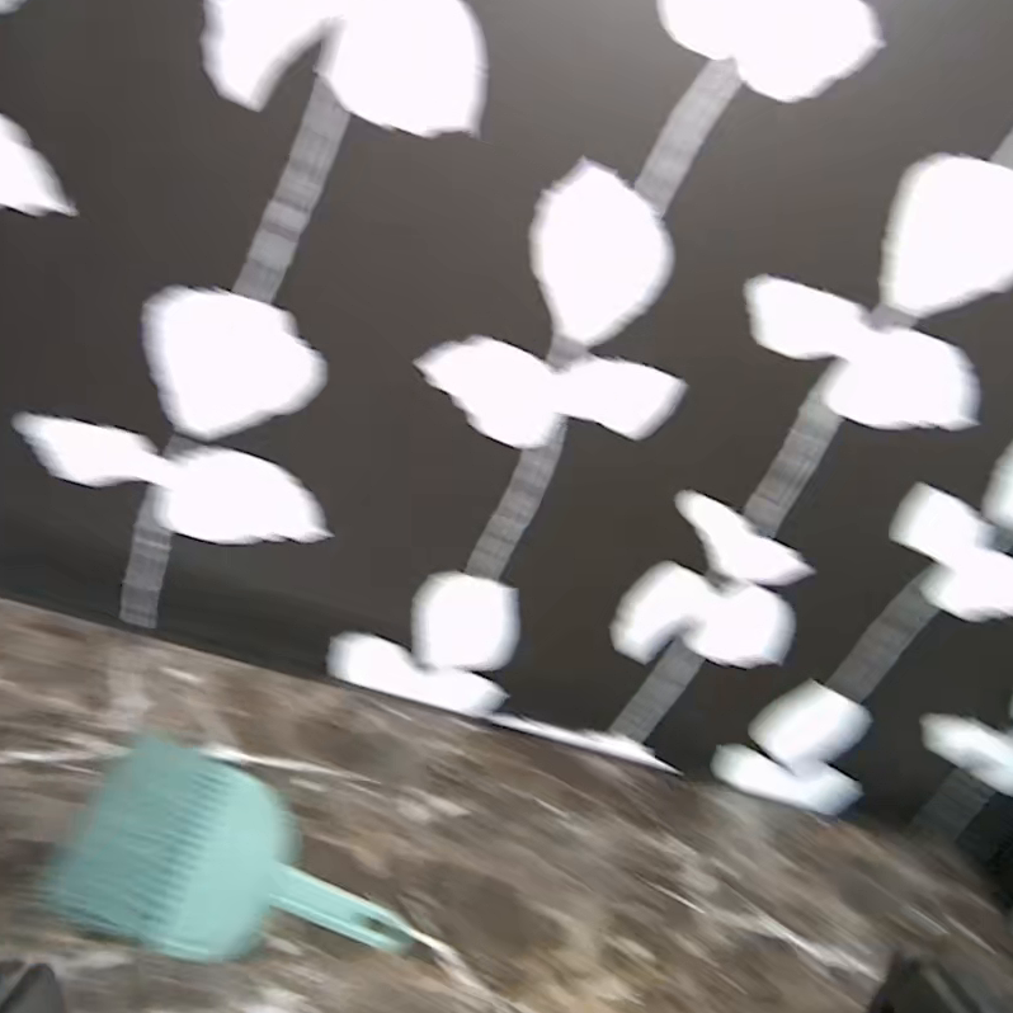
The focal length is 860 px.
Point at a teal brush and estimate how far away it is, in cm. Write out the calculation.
Pixel: (175, 867)
Opposite edges: (82, 818), (411, 937)
Apparent size = sqrt((411 - 82)^2 + (937 - 818)^2) = 350 px
Physical size: about 19.9 cm
Distance from the camera = focal length * physical size / apparent size = 860 * 19.9 / 350 = 48.9 cm
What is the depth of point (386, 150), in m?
0.501
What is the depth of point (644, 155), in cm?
52.3
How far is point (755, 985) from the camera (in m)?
0.602
